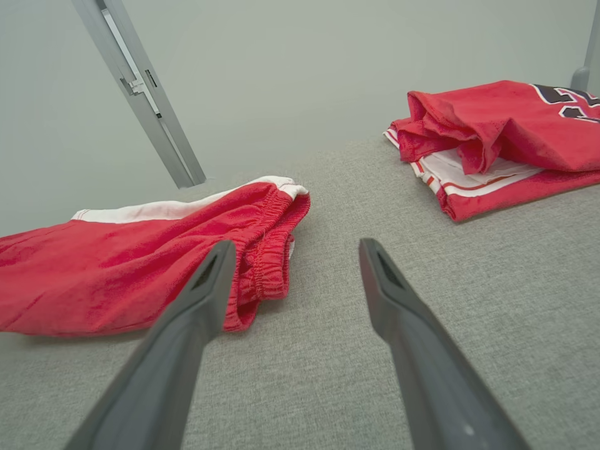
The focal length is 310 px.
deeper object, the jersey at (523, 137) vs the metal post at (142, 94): metal post
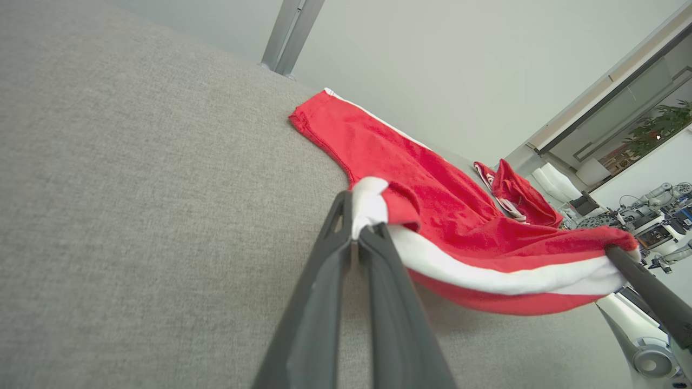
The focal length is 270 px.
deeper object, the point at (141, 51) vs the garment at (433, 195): garment at (433, 195)
